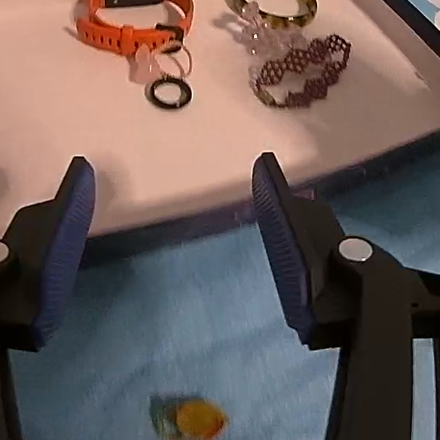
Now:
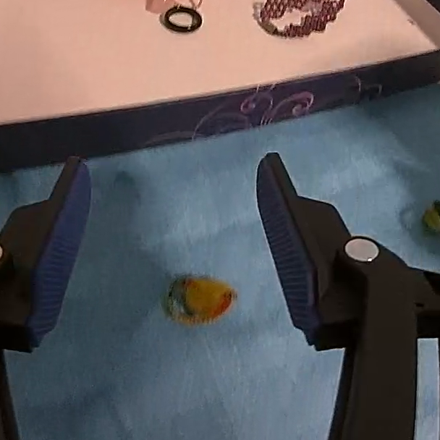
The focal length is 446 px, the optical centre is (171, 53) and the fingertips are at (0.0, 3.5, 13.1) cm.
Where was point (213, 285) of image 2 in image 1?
[205, 409]
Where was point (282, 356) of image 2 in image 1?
out of view
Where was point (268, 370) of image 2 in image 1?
out of view
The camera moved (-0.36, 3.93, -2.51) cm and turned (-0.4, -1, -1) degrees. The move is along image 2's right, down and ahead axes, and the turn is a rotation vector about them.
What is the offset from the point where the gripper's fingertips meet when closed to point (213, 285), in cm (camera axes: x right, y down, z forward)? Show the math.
In image 1: (205, 409)
Lens distortion: too large to triangulate
Depth ≈ 14.4 cm
Right of the camera ≈ 1.5 cm
Down from the camera ≈ 8.3 cm
Offset = (right, down, depth) − fingertips = (1.5, 8.3, 14.4) − (0.0, 3.5, 13.1) = (1.5, 4.8, 1.3) cm
Between the fingers? no
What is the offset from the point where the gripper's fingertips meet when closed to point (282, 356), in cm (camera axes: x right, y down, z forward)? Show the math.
In image 1: out of view, so can't triangulate
Depth ≈ 12.8 cm
Right of the camera ≈ 3.9 cm
Down from the camera ≈ 10.7 cm
Offset = (right, down, depth) − fingertips = (3.9, 10.7, 12.8) − (0.0, 3.5, 13.1) = (3.9, 7.2, -0.3) cm
Between the fingers? no
